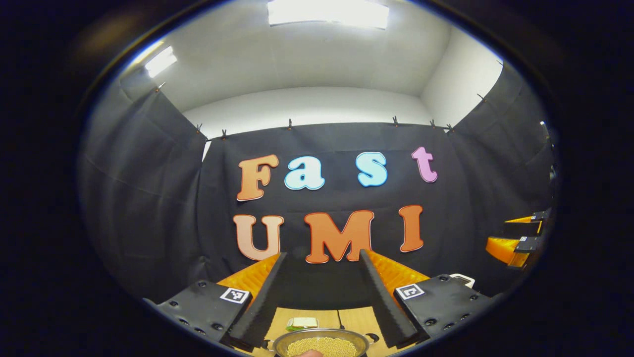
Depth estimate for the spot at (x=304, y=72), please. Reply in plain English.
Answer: The spot at (x=304, y=72) appears at a camera distance of 2.003 meters.
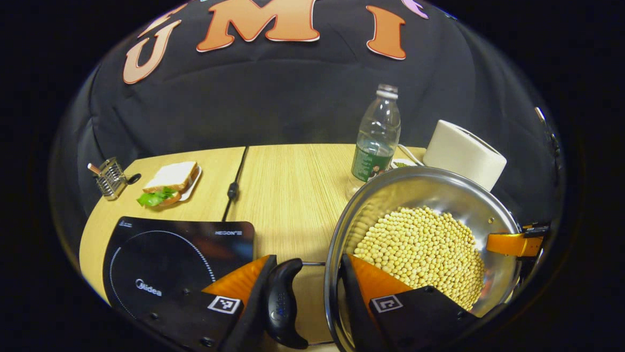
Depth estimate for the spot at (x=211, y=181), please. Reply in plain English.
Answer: The spot at (x=211, y=181) appears at a camera distance of 0.341 meters.
